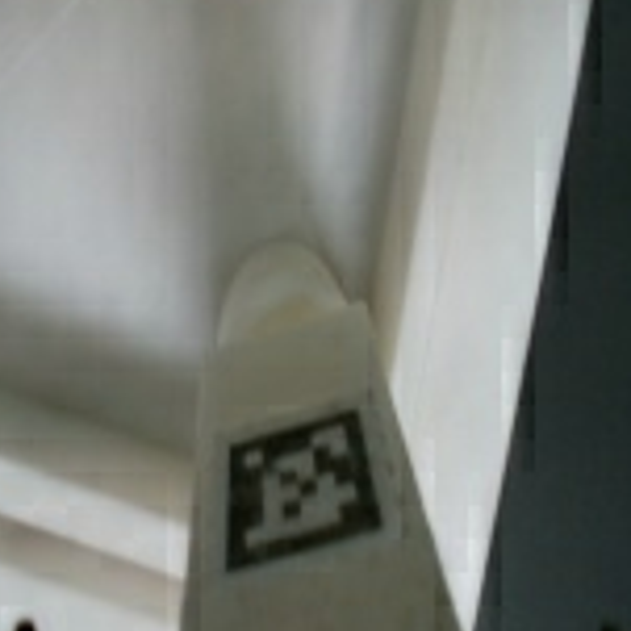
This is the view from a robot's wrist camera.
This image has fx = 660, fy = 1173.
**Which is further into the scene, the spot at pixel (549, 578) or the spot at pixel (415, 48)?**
the spot at pixel (549, 578)

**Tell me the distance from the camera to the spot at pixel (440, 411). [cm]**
about 13.9 cm

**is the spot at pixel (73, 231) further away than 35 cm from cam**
nope

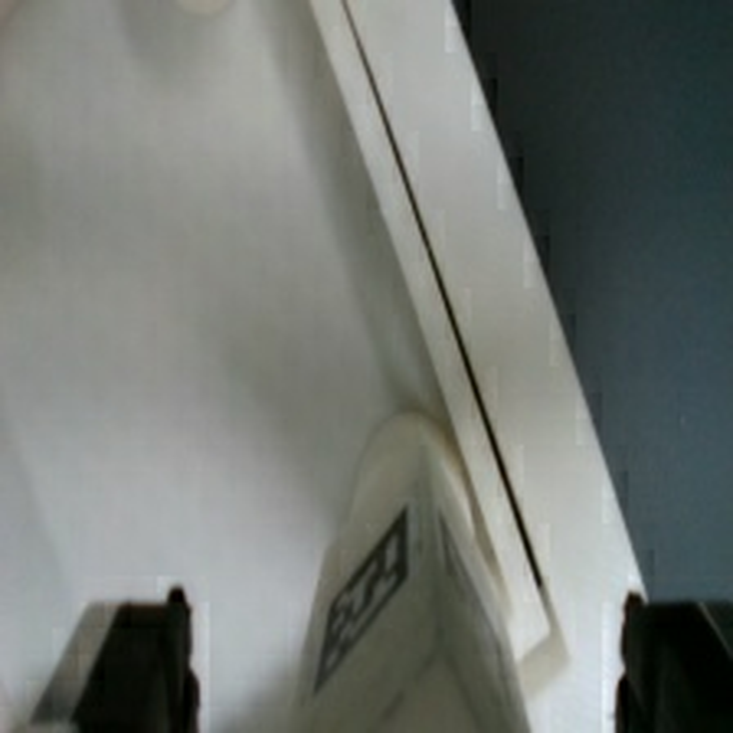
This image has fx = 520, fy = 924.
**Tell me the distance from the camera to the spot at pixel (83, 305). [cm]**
about 15.8 cm

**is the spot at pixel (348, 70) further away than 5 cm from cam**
yep

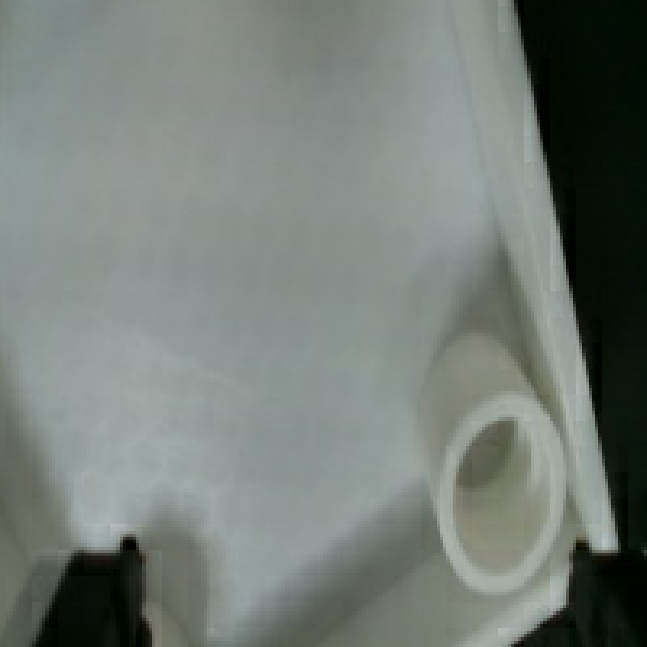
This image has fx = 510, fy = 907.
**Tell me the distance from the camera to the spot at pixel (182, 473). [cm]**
about 15.6 cm

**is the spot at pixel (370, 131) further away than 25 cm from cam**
nope

